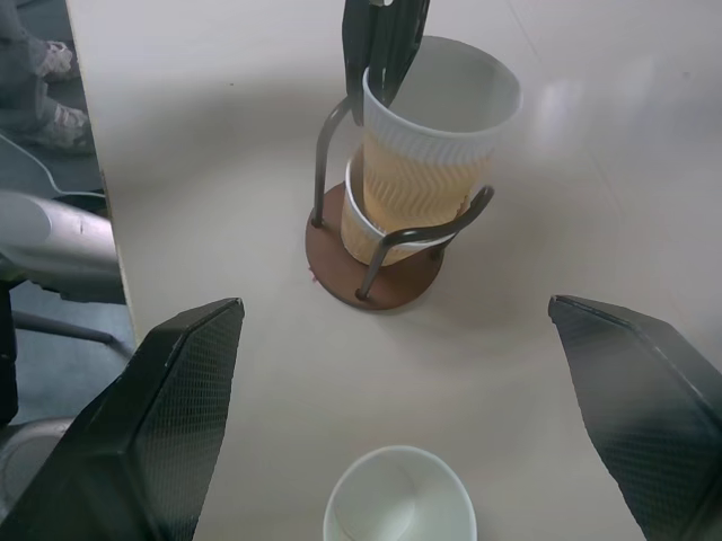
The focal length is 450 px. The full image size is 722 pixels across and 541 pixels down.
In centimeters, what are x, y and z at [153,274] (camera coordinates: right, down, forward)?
(-14.5, 0.2, 31.8)

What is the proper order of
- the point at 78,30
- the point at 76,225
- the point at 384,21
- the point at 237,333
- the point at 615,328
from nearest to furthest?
the point at 615,328 → the point at 237,333 → the point at 384,21 → the point at 78,30 → the point at 76,225

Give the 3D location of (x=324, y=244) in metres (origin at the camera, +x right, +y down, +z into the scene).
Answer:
(-0.023, -0.021, 0.335)

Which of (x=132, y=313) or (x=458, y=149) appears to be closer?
(x=458, y=149)

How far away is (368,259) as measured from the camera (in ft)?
1.039

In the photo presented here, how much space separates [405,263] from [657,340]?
0.868ft

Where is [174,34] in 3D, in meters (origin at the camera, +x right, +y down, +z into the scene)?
(-0.158, -0.207, 0.384)

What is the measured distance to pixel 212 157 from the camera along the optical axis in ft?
1.151

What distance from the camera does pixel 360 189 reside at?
0.265m

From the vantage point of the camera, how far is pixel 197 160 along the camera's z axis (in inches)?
13.73

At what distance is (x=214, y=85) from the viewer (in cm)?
37.2

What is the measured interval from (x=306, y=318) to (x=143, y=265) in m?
0.123

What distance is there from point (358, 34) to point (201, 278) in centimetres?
20.2

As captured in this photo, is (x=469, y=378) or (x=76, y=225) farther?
(x=76, y=225)

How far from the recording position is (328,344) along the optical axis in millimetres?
316

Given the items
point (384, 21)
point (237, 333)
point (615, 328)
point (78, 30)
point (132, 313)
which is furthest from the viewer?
point (78, 30)

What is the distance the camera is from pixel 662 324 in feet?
0.247

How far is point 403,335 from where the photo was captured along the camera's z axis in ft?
1.061

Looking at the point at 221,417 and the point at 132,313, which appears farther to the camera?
the point at 132,313

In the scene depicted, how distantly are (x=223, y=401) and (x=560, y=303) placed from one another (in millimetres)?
75

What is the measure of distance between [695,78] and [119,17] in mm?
545

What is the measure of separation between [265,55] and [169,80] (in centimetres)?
8.4

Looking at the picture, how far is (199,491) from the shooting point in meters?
0.074
